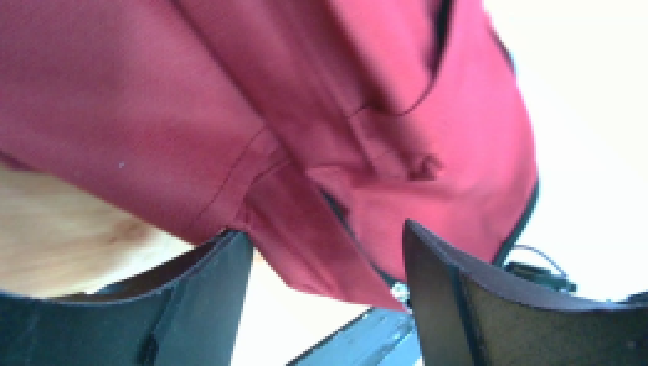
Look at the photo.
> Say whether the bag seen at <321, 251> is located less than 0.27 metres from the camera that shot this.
Yes
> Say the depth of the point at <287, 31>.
The camera is 0.120 metres from the point at <287, 31>.
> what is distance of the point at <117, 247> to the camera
Looks like 0.138 metres.
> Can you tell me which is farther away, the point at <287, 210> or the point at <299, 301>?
The point at <299, 301> sits farther back.
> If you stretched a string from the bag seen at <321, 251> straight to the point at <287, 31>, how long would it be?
Around 0.100 metres.
